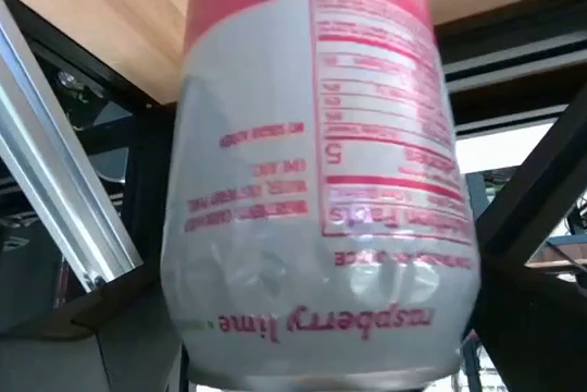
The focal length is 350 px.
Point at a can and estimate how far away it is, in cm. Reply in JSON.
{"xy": [320, 260], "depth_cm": 5.9}
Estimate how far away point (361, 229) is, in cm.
6.1
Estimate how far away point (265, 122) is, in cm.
6.6
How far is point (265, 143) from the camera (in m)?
0.07
